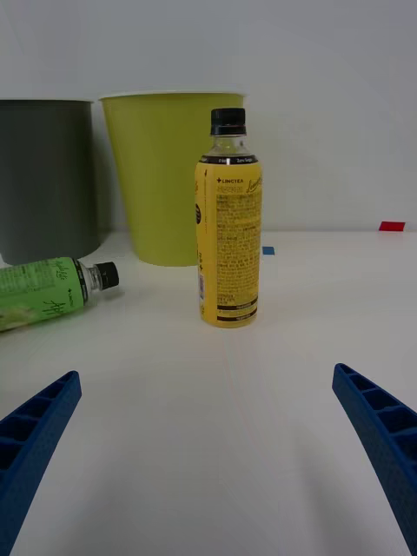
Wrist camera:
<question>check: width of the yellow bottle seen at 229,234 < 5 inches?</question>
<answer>Yes.</answer>
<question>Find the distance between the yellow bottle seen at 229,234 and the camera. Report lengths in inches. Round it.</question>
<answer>About 12 inches from the camera.</answer>
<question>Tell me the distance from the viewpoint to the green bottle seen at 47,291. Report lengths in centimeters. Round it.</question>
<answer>I'd estimate 35 centimeters.</answer>
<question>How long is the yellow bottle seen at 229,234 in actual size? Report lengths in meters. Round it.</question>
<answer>around 0.21 meters</answer>
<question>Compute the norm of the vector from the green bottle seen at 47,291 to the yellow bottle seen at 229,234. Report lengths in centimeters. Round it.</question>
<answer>approx 20 centimeters</answer>
